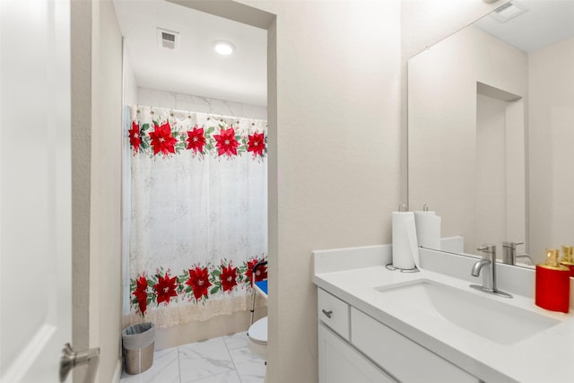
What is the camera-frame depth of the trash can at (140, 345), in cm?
190.7
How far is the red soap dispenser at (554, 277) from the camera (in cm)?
81.6
